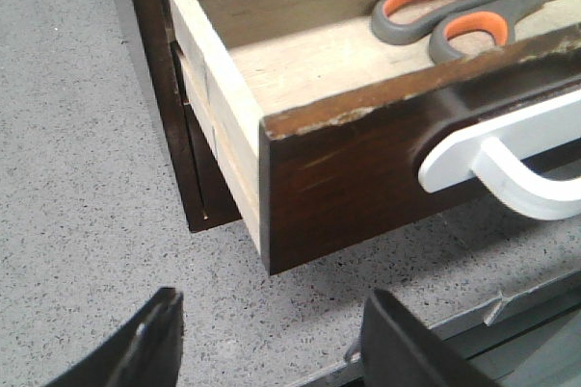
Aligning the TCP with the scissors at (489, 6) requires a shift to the right.
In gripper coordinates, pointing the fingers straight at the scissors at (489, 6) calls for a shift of 5.0 inches to the right and 2.9 inches up.
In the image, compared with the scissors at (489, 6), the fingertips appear lower.
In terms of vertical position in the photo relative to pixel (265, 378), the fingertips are further up.
